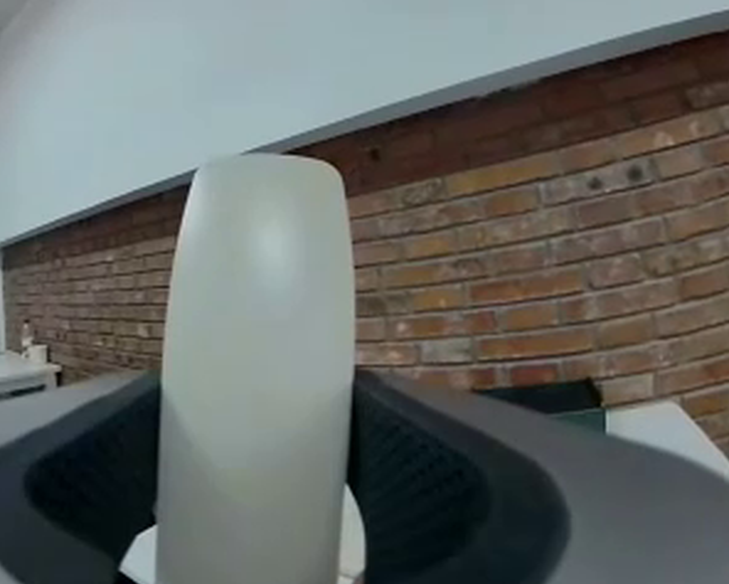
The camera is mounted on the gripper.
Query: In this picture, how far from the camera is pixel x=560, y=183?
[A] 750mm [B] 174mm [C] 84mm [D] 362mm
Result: [A]
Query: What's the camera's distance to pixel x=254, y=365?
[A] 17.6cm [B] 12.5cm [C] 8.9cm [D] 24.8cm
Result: [C]
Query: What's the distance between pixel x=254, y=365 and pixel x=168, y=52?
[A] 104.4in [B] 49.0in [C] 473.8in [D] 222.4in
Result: [B]
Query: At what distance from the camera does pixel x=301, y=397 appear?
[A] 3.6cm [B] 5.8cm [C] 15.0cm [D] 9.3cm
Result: [D]
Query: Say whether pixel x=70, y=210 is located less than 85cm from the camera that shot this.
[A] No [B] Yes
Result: [A]
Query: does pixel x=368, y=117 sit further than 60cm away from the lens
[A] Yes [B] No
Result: [A]
